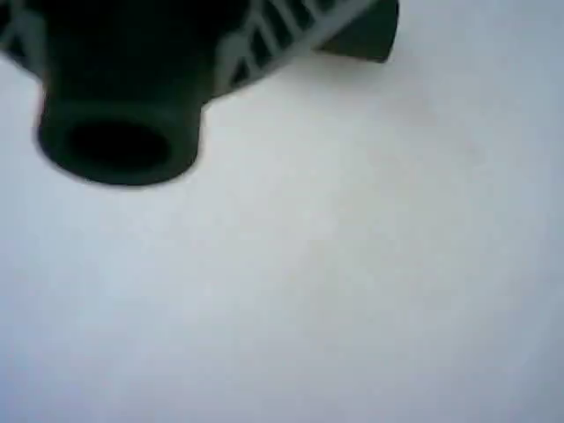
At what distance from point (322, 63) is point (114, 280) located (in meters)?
0.184

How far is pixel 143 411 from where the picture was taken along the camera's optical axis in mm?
267

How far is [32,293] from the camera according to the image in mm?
252

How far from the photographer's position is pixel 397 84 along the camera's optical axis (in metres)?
0.239

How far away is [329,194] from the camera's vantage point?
24.9 cm

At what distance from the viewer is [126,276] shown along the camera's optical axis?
0.252 m

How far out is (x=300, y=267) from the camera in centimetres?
25.7

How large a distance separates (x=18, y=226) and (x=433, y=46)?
0.270 metres

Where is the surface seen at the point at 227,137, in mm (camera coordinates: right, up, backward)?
(-29, 41, -240)

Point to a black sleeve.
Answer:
[110,142]

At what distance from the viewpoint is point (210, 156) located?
0.792 ft

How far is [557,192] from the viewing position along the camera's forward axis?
25.5cm

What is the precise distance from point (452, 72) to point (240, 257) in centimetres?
17.1

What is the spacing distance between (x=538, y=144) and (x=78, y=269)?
0.296 meters

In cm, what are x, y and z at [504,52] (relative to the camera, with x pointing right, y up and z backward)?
(13.5, 9.1, -23.8)
